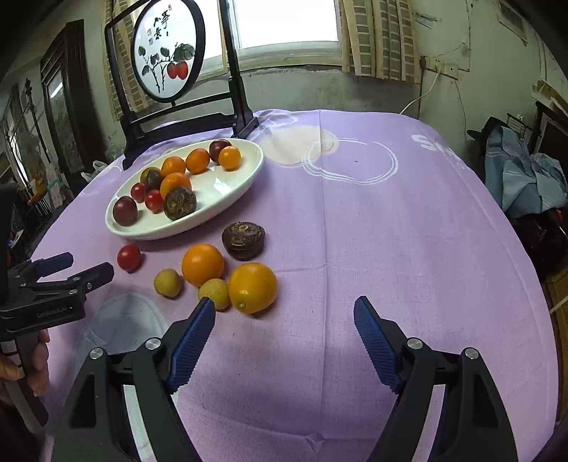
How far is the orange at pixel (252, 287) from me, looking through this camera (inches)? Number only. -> 5.9
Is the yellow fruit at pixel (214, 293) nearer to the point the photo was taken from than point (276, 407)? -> no
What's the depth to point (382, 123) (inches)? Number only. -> 15.7
